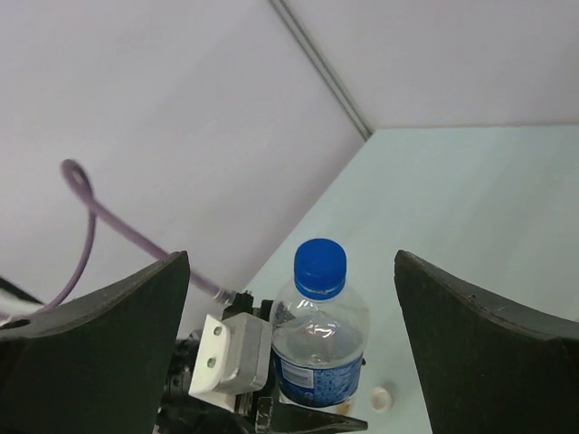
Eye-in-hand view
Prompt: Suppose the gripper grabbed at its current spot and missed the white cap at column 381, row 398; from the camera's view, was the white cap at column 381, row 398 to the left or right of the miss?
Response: Right

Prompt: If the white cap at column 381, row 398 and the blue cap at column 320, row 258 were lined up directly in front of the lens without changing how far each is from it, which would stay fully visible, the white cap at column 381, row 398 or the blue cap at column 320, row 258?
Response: The blue cap

